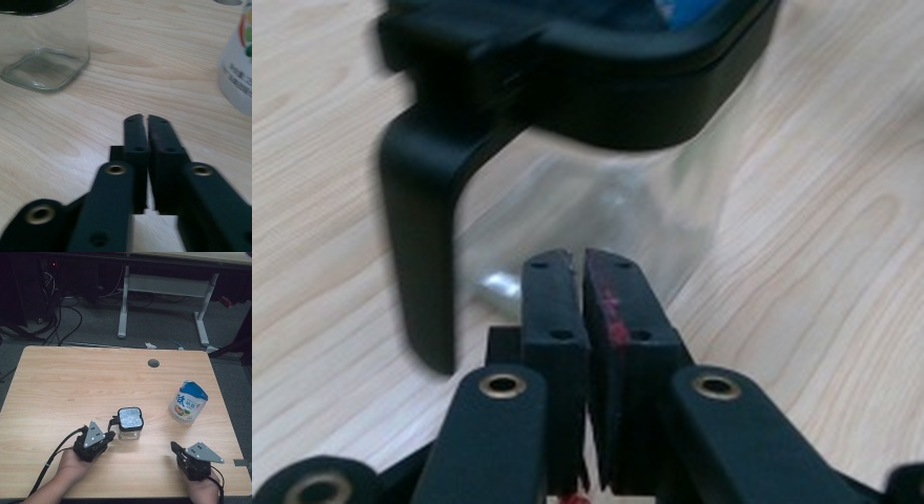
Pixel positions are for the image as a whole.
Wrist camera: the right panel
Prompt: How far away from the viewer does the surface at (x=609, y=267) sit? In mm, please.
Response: 117 mm

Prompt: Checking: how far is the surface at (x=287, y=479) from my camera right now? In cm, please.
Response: 6 cm

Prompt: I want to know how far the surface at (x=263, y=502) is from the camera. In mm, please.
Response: 52 mm

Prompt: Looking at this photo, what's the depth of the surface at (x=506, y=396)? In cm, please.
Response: 7 cm

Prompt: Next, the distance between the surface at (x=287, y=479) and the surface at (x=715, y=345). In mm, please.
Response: 223 mm

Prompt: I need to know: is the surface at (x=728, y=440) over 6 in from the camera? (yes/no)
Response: no

